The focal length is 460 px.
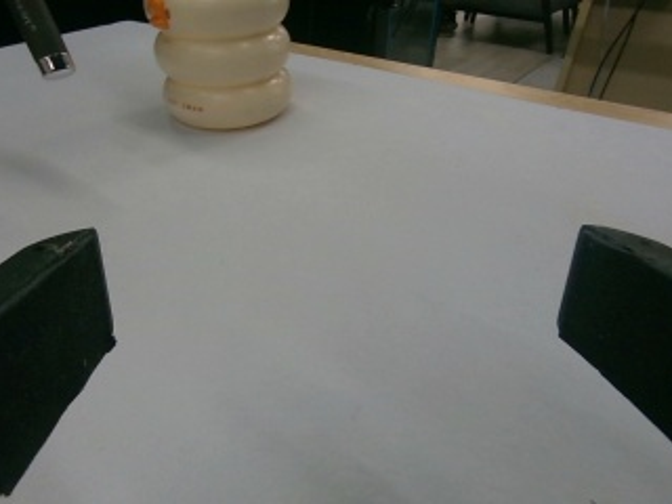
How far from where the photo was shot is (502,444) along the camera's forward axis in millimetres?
153

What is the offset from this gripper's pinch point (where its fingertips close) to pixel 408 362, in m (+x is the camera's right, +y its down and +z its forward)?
(0.027, 0.036, 0.065)

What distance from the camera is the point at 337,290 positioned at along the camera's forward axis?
0.209 m

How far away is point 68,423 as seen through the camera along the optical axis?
0.499ft

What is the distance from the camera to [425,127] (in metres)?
0.356

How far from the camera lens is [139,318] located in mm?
192

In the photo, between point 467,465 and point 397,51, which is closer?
point 467,465

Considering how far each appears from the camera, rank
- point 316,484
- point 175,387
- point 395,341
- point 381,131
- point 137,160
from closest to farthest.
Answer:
1. point 316,484
2. point 175,387
3. point 395,341
4. point 137,160
5. point 381,131

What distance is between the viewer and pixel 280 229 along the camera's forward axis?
0.245 m

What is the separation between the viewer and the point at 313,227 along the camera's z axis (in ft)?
0.810

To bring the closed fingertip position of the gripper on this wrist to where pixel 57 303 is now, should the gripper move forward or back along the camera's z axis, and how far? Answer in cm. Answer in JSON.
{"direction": "back", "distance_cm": 4.4}

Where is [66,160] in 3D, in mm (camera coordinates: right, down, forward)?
(-189, -64, 305)

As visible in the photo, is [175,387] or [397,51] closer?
[175,387]

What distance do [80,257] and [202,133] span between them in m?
0.289

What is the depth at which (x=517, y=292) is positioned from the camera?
210mm

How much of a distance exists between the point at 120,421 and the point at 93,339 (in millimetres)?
93

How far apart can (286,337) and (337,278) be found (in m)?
0.042

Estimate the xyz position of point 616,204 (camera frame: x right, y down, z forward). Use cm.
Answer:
(15.8, -2.7, 26.9)

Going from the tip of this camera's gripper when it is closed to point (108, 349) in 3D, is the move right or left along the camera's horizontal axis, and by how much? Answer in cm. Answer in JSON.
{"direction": "left", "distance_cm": 4.3}

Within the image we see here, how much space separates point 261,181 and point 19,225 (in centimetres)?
14.1

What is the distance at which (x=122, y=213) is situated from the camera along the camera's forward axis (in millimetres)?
256

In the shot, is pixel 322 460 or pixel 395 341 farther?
pixel 395 341

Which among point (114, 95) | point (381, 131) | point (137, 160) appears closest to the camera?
point (137, 160)

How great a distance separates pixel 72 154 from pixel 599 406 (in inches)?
13.41

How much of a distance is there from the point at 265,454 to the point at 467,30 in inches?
157.18

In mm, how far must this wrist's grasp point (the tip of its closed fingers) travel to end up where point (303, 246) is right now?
122

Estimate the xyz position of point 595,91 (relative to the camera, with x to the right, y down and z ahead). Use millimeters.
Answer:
(756, -471, 1388)
